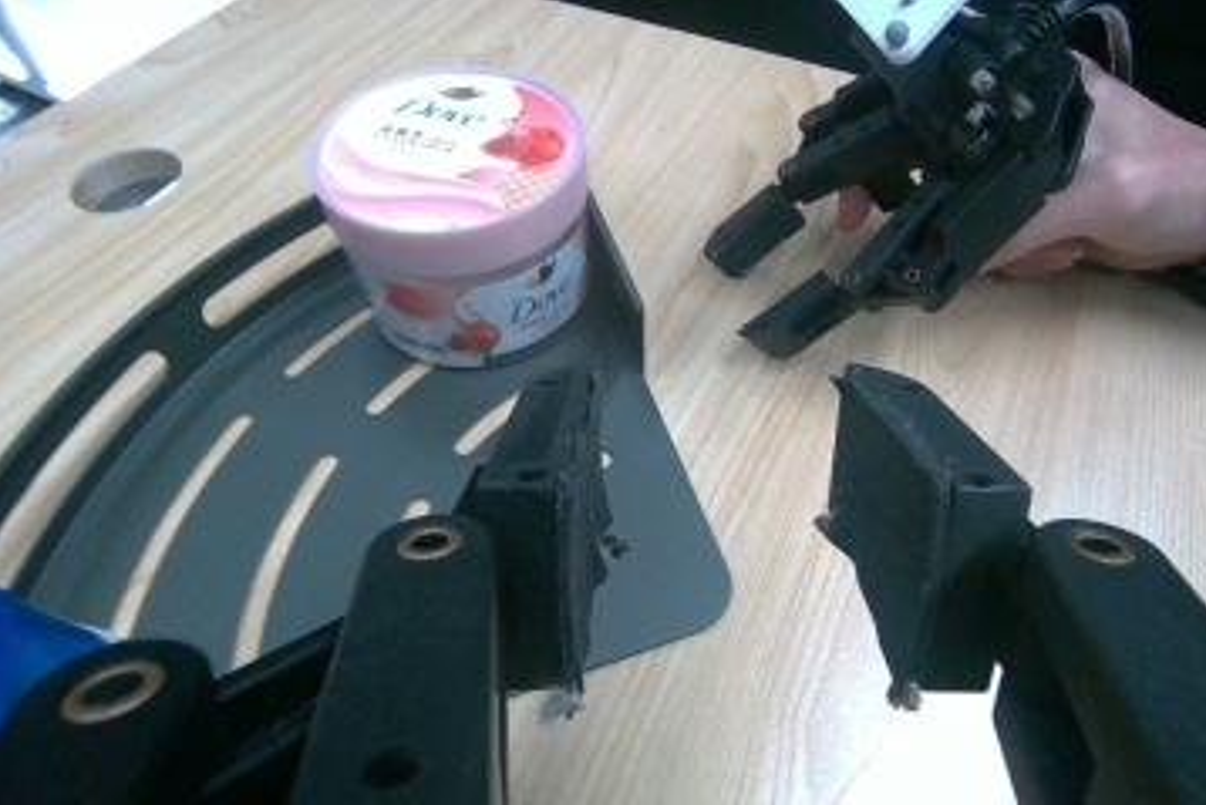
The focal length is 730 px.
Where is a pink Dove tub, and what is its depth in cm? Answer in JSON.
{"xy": [446, 153], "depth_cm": 25.3}
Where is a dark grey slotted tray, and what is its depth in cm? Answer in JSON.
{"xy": [304, 436], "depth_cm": 26.9}
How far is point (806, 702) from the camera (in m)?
0.22
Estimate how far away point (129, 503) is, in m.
0.25
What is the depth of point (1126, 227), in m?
0.27
